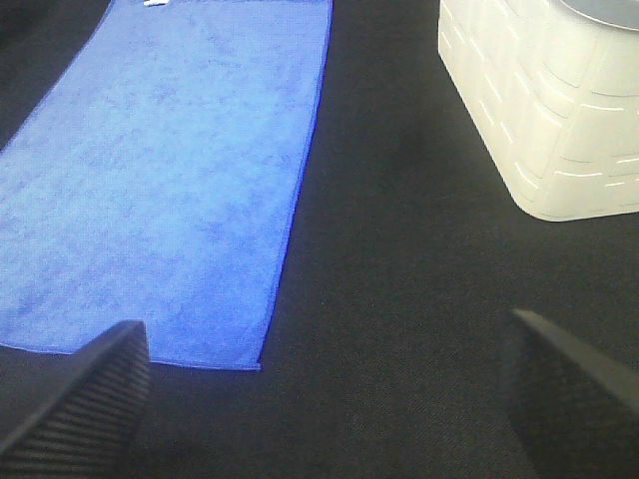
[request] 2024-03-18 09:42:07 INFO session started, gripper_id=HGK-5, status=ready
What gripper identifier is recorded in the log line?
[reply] The recorded gripper identifier is HGK-5.
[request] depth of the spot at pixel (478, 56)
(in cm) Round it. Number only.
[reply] 45
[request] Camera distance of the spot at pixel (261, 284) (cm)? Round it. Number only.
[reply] 40
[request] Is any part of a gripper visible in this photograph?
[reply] Yes, it is.
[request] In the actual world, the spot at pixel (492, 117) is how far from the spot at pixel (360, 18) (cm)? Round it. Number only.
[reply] 27
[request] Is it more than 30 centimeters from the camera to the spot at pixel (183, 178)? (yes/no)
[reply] yes
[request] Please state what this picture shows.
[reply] The picture shows a blue cloth and part of a white, basket-like container on a black surface, with two dark gripper fingers in the foreground.
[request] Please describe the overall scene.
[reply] A blue cloth lies flat on the left side of a black surface, and a white container with a textured, woven-looking side stands at the upper right. Two dark, ridged gripper fingers appear blurred at the lower left and lower right. The surface between the cloth and the container is clear.
